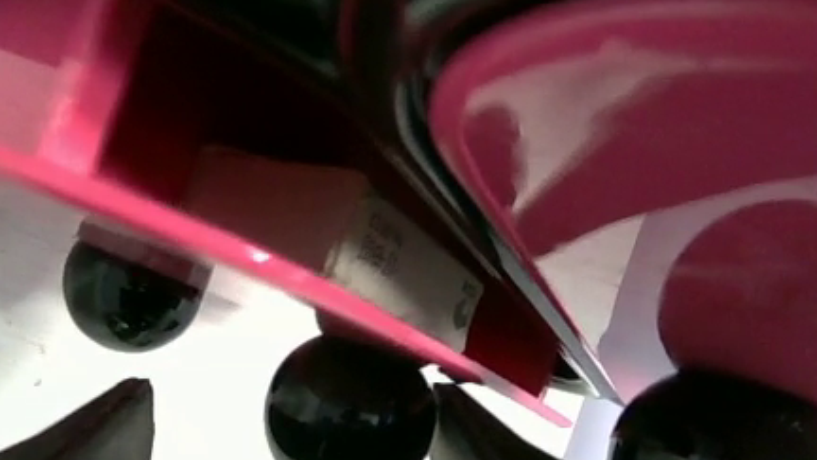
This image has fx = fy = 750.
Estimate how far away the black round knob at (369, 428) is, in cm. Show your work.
Physical size ≈ 2.8 cm
Endpoints: (267, 399), (427, 445)
Size in pixels = √((427 − 267)² + (445 − 399)²) = 166 px
Depth = focal length × physical size / size in pixels = 750 × 2.8 / 166 = 12.7 cm
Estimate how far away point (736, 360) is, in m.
0.091
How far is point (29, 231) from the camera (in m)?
0.179
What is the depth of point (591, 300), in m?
0.092
